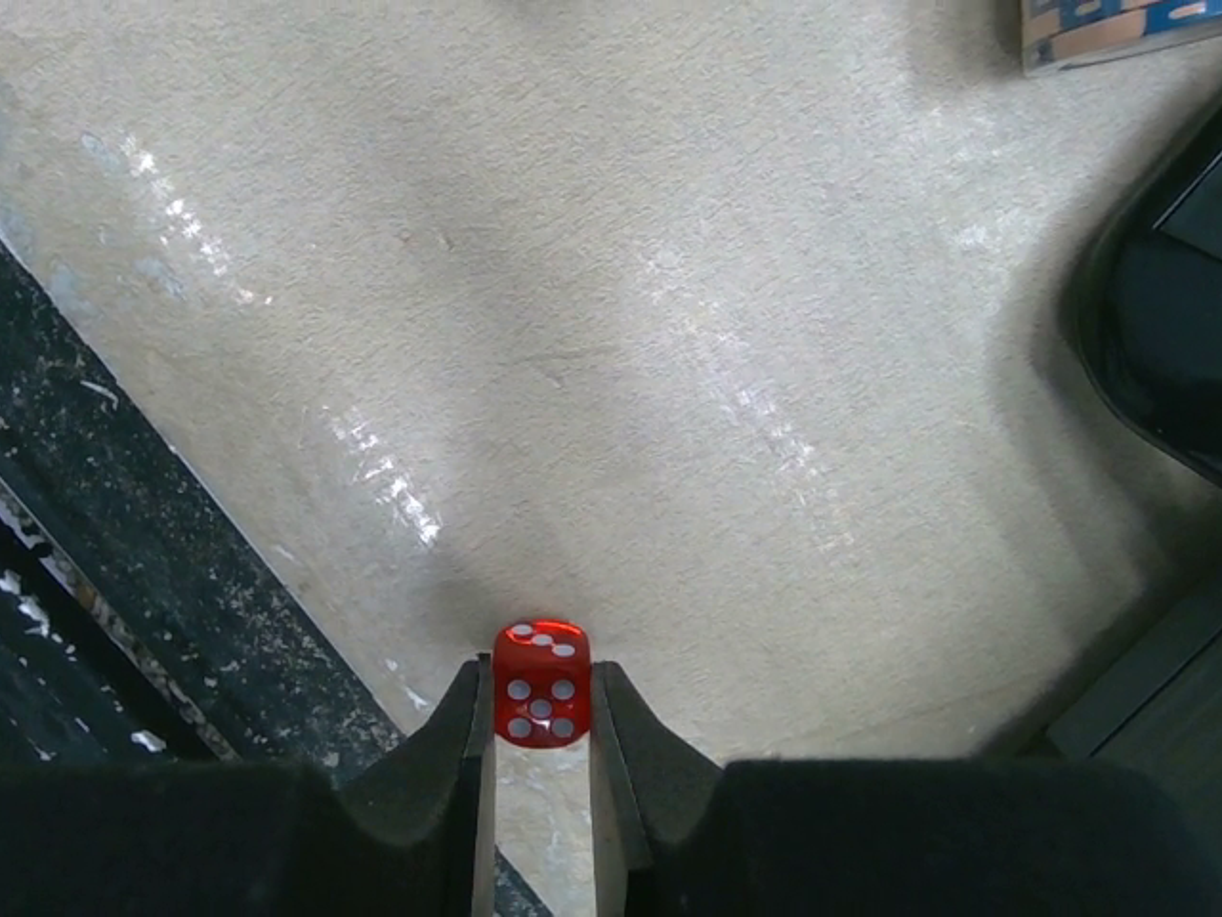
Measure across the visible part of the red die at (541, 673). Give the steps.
Real span ~ 2.3 cm
Opposite edges: (541, 619), (541, 747)
Apparent span = 747 - 619 = 128 px
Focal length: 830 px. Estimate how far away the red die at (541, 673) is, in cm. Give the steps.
Depth = focal length * real span / apparent span = 830 * 2.3 / 128 = 14.9 cm
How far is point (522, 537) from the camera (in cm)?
15.7
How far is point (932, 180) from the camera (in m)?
0.139
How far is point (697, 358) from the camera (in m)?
0.147
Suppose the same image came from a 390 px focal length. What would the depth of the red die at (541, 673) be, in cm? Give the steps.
Depth = focal length * real span / apparent span = 390 * 2.3 / 128 = 7.0 cm
